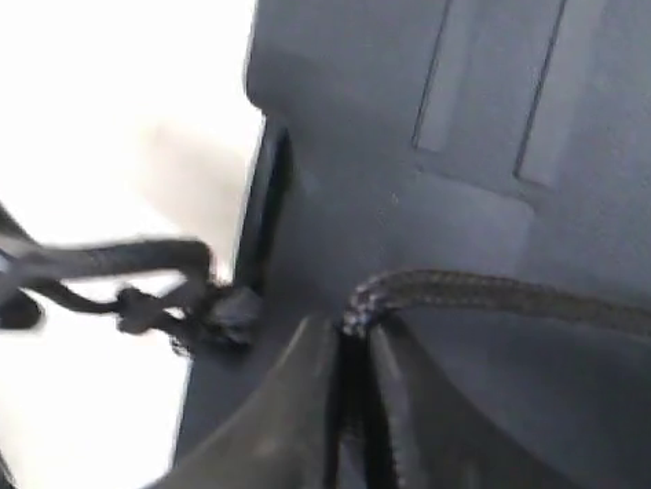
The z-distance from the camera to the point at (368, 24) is 9 inches.
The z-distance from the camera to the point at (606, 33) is 7 inches.
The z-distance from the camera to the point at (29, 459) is 22 inches.
